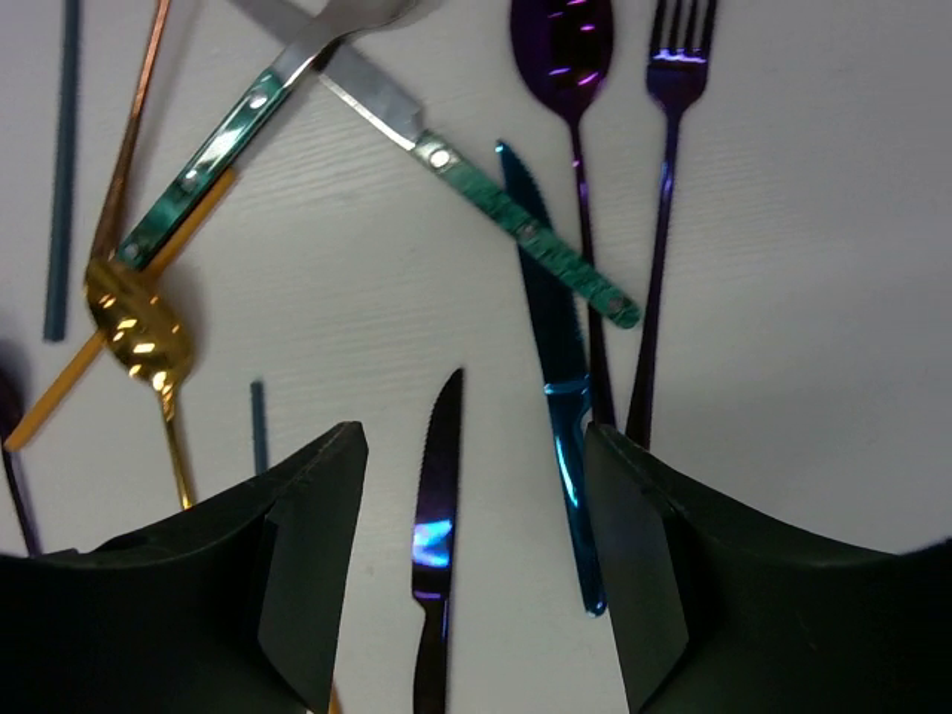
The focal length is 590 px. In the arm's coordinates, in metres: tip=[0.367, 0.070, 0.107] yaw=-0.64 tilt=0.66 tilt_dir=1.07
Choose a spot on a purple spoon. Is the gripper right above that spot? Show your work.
Purple spoon: pixel (563, 45)
Going straight down, the gripper lands at: (503, 350)
Gap right in the picture ≈ 0.024 m
Gap up in the picture ≈ 0.119 m
Picture right, in the arm's axes = (cos(yaw), sin(yaw)) = (cos(-0.64), sin(-0.64)) = (0.802, -0.597)
Picture up, in the arm's axes = (-sin(yaw), cos(yaw)) = (0.597, 0.802)
Move = gap right * picture right + gap up * picture up = 0.024 * (0.802, -0.597) + 0.119 * (0.597, 0.802) = (0.090, 0.081) m
Target = tip + move = (0.367, 0.070) + (0.090, 0.081) = (0.457, 0.151) m
Length of the move = sqrt(0.090^2 + 0.081^2) = 0.121 m
Lined up (within 0.02 m)? 0.121 >= 0.02, so no
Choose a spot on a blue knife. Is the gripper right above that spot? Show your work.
Blue knife: pixel (563, 432)
Going straight down, the gripper lands at: (503, 350)
Gap right in the picture ≈ 0.027 m
Gap up in the picture ≈ -0.036 m
Picture right, in the arm's axes = (cos(yaw), sin(yaw)) = (cos(-0.64), sin(-0.64)) = (0.802, -0.597)
Picture up, in the arm's axes = (-sin(yaw), cos(yaw)) = (0.597, 0.802)
Move = gap right * picture right + gap up * picture up = 0.027 * (0.802, -0.597) + (-0.036) * (0.597, 0.802) = (0.000, -0.045) m
Target = tip + move = (0.367, 0.070) + (0.000, -0.045) = (0.367, 0.025) m
Length of the move = sqrt(0.000^2 + (-0.045)^2) = 0.045 m
Lined up (within 0.02 m)? 0.045 >= 0.02, so no
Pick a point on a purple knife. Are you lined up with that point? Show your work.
Purple knife: pixel (436, 506)
Going straight down, the gripper lands at: (503, 350)
Gap right in the picture ≈ -0.031 m
Gap up in the picture ≈ -0.074 m
Picture right, in the arm's axes = (cos(yaw), sin(yaw)) = (cos(-0.64), sin(-0.64)) = (0.802, -0.597)
Picture up, in the arm's axes = (-sin(yaw), cos(yaw)) = (0.597, 0.802)
Move = gap right * picture right + gap up * picture up = -0.031 * (0.802, -0.597) + (-0.074) * (0.597, 0.802) = (-0.069, -0.041) m
Target = tip + move = (0.367, 0.070) + (-0.069, -0.041) = (0.298, 0.029) m
Length of the move = sqrt((-0.069)^2 + (-0.041)^2) = 0.080 m
Lined up (within 0.02 m)? 0.080 >= 0.02, so no
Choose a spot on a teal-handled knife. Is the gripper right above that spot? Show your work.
Teal-handled knife: pixel (521, 238)
Going straight down, the gripper lands at: (503, 350)
Gap right in the picture ≈ 0.009 m
Gap up in the picture ≈ 0.048 m
Picture right, in the arm's axes = (cos(yaw), sin(yaw)) = (cos(-0.64), sin(-0.64)) = (0.802, -0.597)
Picture up, in the arm's axes = (-sin(yaw), cos(yaw)) = (0.597, 0.802)
Move = gap right * picture right + gap up * picture up = 0.009 * (0.802, -0.597) + 0.048 * (0.597, 0.802) = (0.036, 0.033) m
Target = tip + move = (0.367, 0.070) + (0.036, 0.033) = (0.403, 0.103) m
Length of the move = sqrt(0.036^2 + 0.033^2) = 0.049 m
Lined up (within 0.02 m)? 0.049 >= 0.02, so no
